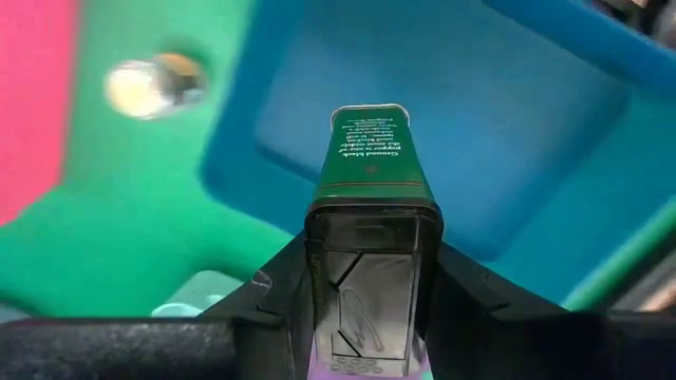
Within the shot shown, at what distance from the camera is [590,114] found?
23.9 cm

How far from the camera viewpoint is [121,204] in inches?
12.39

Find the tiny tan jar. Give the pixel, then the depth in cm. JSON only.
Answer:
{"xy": [153, 86], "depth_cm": 21.0}

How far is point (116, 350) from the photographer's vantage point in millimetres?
36

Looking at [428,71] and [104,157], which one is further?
[104,157]

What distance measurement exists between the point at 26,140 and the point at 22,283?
21.8 centimetres

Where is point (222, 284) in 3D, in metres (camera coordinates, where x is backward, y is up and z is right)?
(-0.318, -0.089, -0.105)

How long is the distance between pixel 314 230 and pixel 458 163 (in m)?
0.212

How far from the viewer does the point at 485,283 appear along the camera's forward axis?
0.070 m

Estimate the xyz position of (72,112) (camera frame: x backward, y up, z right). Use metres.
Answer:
(-0.282, 0.063, -0.218)

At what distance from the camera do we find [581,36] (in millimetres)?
192

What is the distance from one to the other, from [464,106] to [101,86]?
0.917ft

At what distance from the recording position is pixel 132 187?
30.6 cm

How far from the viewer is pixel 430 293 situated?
0.082 m

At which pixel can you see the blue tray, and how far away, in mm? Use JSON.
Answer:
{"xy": [507, 158], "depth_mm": 259}

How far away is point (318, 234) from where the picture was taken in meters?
0.081

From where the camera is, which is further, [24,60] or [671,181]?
[24,60]

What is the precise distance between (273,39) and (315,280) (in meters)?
0.189

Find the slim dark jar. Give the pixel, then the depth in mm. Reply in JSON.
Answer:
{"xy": [369, 168], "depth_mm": 93}
